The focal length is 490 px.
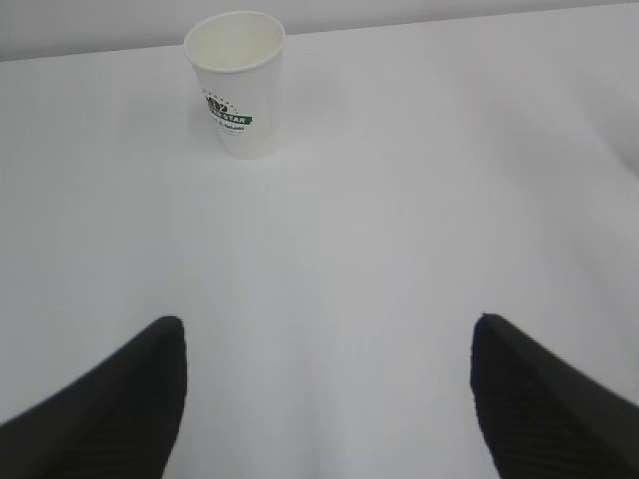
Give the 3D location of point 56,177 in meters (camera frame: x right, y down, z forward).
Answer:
(-0.255, -0.045, 0.480)

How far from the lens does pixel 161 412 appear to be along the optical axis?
0.313 ft

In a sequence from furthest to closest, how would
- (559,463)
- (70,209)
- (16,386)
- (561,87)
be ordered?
(561,87) → (70,209) → (16,386) → (559,463)

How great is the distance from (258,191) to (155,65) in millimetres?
248

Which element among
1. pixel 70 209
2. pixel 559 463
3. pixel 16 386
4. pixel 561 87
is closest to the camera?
pixel 559 463

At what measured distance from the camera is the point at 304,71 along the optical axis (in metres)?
0.58

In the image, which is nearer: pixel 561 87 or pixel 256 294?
pixel 256 294

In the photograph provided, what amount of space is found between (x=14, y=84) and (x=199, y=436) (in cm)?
47.7

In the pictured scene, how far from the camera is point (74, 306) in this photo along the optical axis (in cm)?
39.0

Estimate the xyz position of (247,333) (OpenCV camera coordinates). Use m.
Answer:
(-0.055, 0.084, 0.373)

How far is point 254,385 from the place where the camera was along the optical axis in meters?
0.35

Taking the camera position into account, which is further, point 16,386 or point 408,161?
point 408,161

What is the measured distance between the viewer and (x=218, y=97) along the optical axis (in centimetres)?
42.6

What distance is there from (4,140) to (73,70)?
12.6 cm

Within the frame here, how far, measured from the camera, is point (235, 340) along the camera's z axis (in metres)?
0.37

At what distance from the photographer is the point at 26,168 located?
488mm

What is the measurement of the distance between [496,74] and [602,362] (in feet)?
1.14

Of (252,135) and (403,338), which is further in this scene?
(252,135)

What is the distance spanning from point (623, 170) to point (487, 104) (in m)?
0.15

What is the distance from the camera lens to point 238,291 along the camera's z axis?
396mm

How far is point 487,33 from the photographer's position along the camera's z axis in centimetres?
62.1

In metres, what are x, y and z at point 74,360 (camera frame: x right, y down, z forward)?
(-0.179, 0.100, 0.362)

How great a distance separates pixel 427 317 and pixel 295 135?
0.789ft
